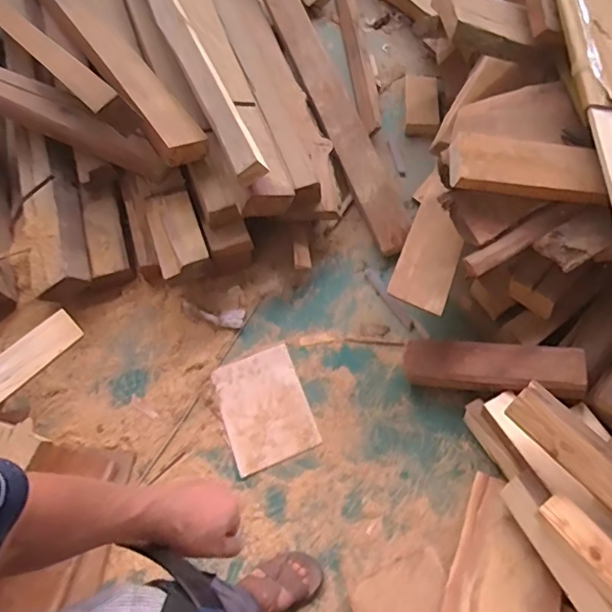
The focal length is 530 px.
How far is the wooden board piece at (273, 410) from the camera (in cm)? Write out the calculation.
Endpoints: (241, 359), (281, 462)
Real size ≈ 29.5 cm
Size in pixels = √((281 - 241)² + (462 - 359)²) = 110 px
Depth = focal length · real size / size in pixels = 530 · 29.5 / 110 = 142.1 cm
